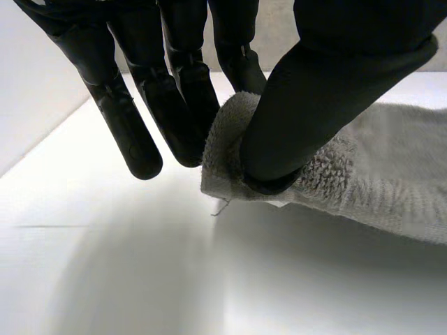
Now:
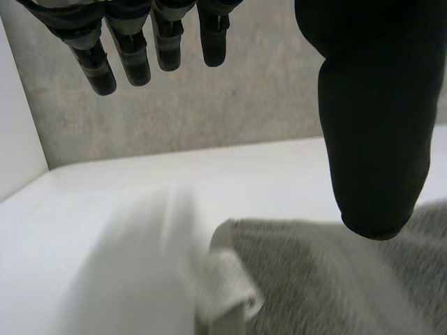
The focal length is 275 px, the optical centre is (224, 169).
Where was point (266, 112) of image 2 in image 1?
[278, 46]
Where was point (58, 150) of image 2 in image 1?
[118, 60]
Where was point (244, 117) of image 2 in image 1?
[260, 49]
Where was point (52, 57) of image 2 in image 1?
out of view
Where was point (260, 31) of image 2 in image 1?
out of view
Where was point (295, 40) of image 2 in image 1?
out of view
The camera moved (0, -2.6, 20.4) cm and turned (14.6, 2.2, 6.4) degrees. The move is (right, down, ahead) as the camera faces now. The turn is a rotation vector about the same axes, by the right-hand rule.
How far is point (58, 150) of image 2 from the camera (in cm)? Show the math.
In image 1: (118, 60)
Lens distortion: small
Corrected for the turn = (118, 60) rotated by (-14.6, -2.2, -6.4) degrees = (105, 146)
Parallax in x = 105 - 58 = 47 px
Pixels from centre = 105 - 224 = -119 px
Depth = (focal length * move right - pixels from centre * move ahead) / parallax = (275 * 0 - (-119) * 20.4) / 47 = (0 - (-2427.6)) / 47 = 2427.6 / 47 = 51.7 cm
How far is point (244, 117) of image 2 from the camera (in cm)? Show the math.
In image 1: (260, 49)
Lens distortion: small
Corrected for the turn = (260, 49) rotated by (-14.6, -2.2, -6.4) degrees = (238, 123)
Parallax in x = 238 - 244 = -6 px, too small to triangulate
Depth ~ 52.4 cm
